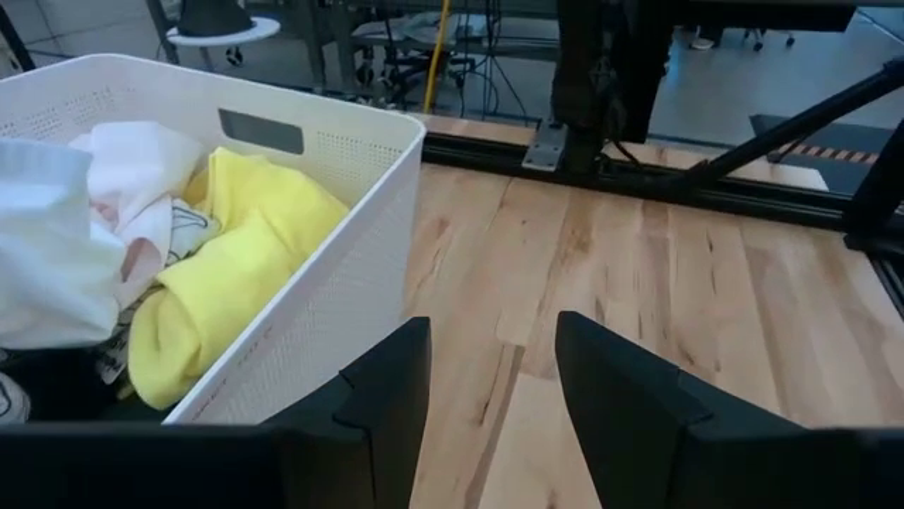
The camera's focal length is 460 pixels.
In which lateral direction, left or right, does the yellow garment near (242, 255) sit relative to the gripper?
left
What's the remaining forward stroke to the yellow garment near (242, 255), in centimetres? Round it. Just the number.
17
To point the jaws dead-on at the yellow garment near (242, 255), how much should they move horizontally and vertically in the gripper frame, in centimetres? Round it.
left by 14; down by 4
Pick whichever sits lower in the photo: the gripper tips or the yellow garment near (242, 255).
the gripper tips
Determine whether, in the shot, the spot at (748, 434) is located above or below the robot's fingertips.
below
